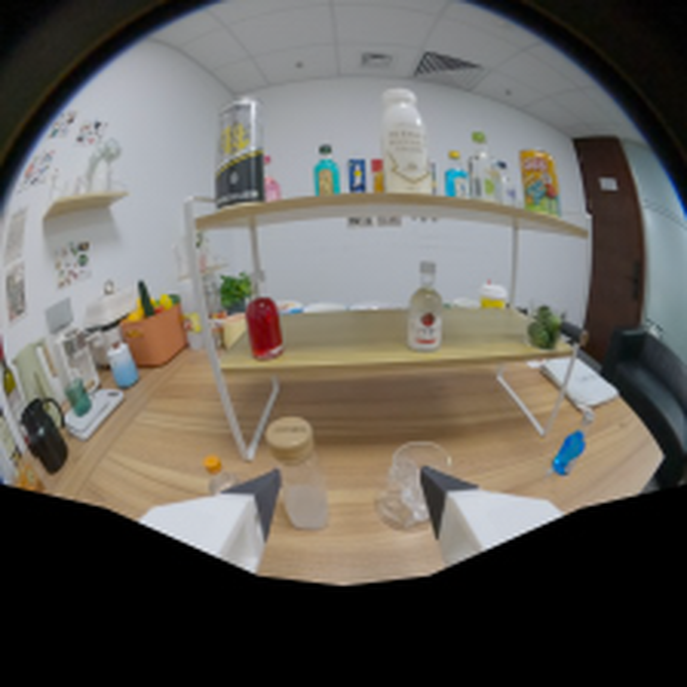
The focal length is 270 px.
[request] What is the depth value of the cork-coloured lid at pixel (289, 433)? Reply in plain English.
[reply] Its depth is about 206 millimetres.
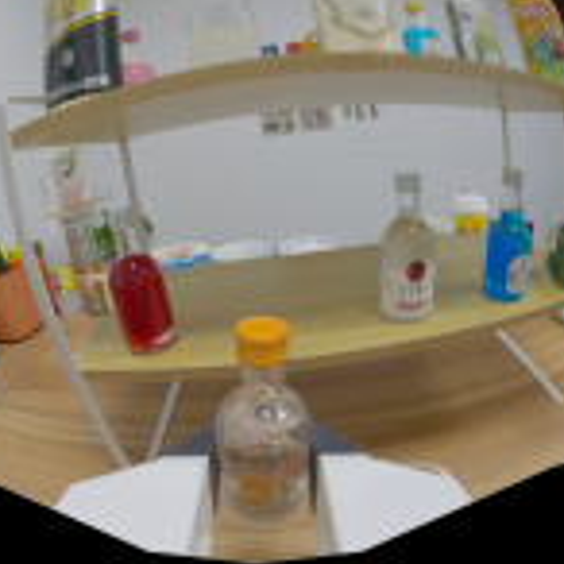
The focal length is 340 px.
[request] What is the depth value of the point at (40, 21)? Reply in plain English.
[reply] Its depth is about 842 millimetres.
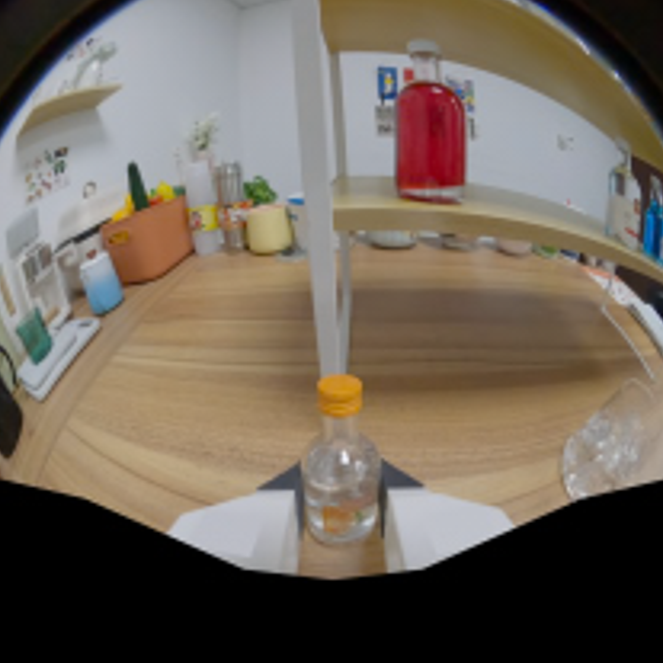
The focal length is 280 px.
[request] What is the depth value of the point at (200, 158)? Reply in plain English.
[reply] Its depth is about 999 millimetres.
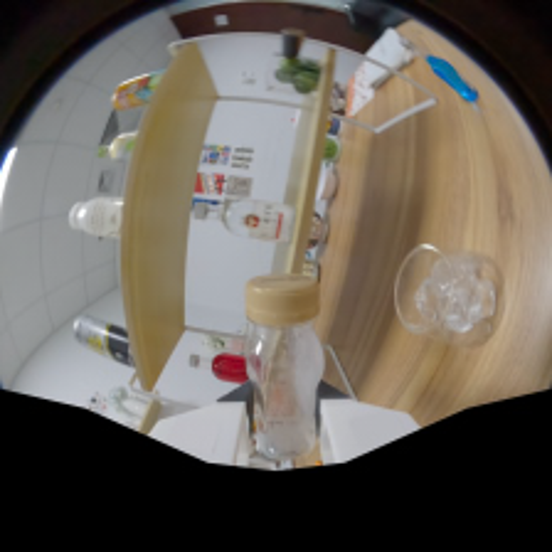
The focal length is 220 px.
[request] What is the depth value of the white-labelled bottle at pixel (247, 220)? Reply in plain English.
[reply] Its depth is about 188 millimetres.
